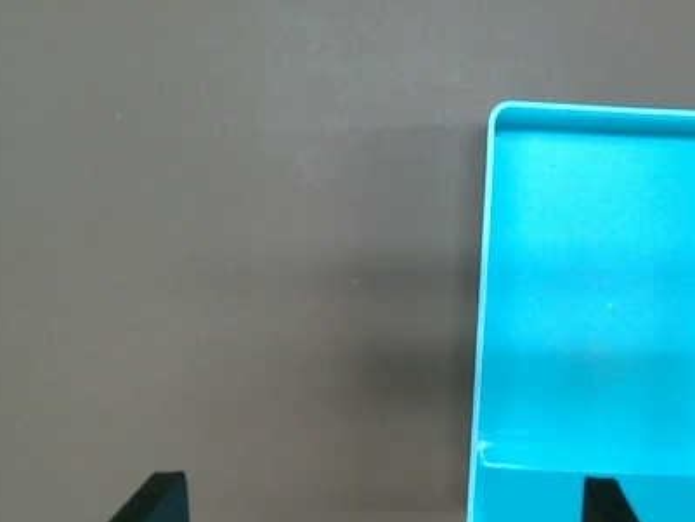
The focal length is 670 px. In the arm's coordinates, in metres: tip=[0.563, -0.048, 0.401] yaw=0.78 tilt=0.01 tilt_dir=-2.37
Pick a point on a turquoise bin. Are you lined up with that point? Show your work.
Turquoise bin: at (657, 240)
Going straight down, the gripper lands at: (424, 267)
Gap right in the image ≈ 0.193 m
Gap up in the image ≈ 0.022 m
Image right, in the arm's axes = (cos(yaw), sin(yaw)) = (cos(0.78), sin(0.78)) = (0.711, 0.703)
Image up, in the arm's axes = (-sin(yaw), cos(yaw)) = (-0.703, 0.711)
Move = gap right · image right + gap up · image up = 0.193 · (0.711, 0.703) + 0.022 · (-0.703, 0.711) = (0.122, 0.151) m
New position = tip + move = (0.563, -0.048) + (0.122, 0.151) = (0.685, 0.103) m
Distance to move = √(0.122² + 0.151²) = 0.194 m
Lined up (within 0.02 m)? 0.194 ≥ 0.02, so no
